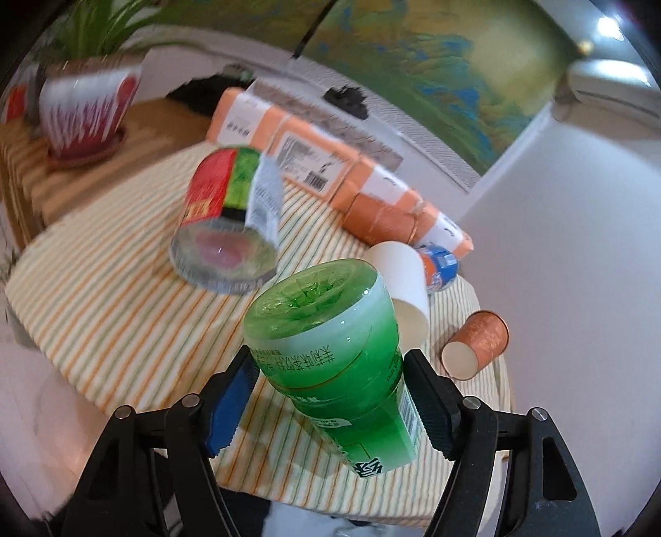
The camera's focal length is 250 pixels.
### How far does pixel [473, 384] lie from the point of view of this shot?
approx. 288 mm

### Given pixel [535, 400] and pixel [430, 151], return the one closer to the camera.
pixel [535, 400]

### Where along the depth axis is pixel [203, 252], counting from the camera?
approx. 158 mm

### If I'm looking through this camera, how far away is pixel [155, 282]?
approx. 163 mm

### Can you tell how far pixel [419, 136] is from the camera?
approx. 1381 mm

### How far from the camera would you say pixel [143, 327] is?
approx. 139 mm

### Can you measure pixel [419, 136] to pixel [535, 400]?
approx. 1566 mm

